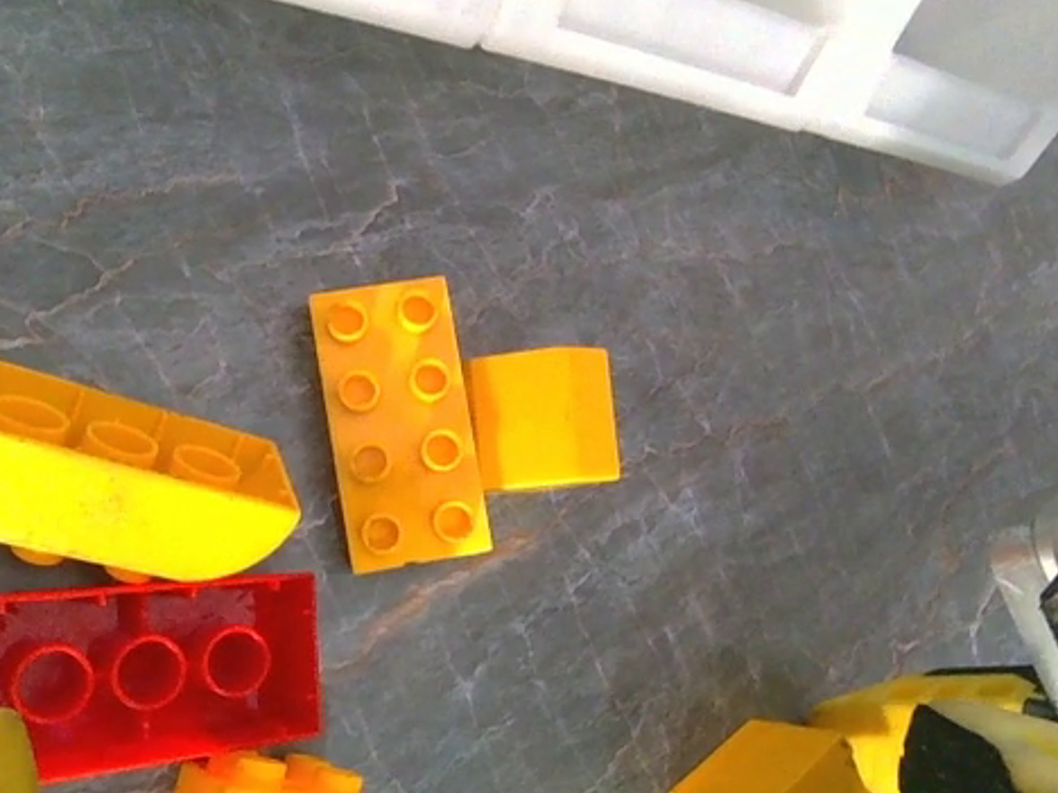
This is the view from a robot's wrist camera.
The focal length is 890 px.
1. From the camera's view, which side of the curved yellow brick near (x=100, y=484) faces away from the studded yellow brick near (x=399, y=421), left or right, so a sideways reach there won't hit the studded yellow brick near (x=399, y=421)?
left
2. If this photo were flipped upside down, would the red brick near (x=134, y=669) appear above the studded yellow brick near (x=399, y=421)?
yes
3. The arm nudges the curved yellow brick near (x=100, y=484) directly toward the smooth orange wedge. In which image direction does the curved yellow brick near (x=100, y=484) move, left or right?
right
4. Swinging the camera to the right, is the red brick near (x=134, y=669) lost from view earlier or later than the middle of the current shot?
earlier
5. To correct an aim that landed on the smooth orange wedge when the red brick near (x=134, y=669) was the target, which way in the image should it move, left or right?
left
